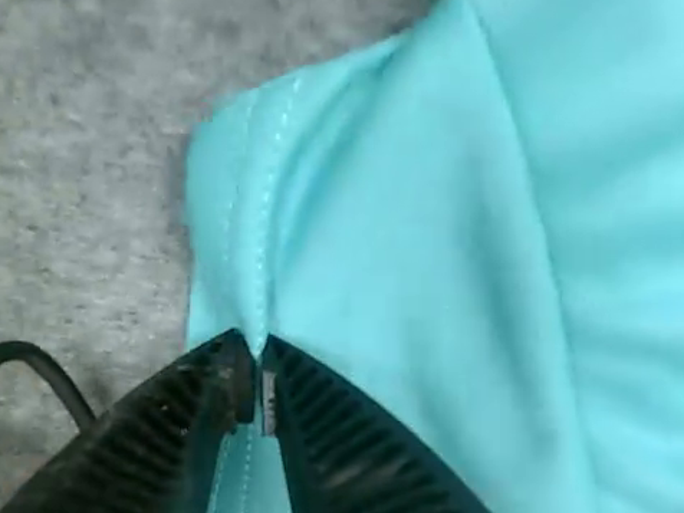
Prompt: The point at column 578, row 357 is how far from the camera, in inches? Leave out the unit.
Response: 5.3

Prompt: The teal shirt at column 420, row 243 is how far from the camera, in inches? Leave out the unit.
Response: 4.9

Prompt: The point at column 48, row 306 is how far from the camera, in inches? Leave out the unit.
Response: 4.6

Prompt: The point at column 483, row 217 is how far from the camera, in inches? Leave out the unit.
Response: 4.9

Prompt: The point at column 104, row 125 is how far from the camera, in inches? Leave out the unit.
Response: 4.2

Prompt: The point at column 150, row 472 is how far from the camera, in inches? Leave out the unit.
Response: 3.6

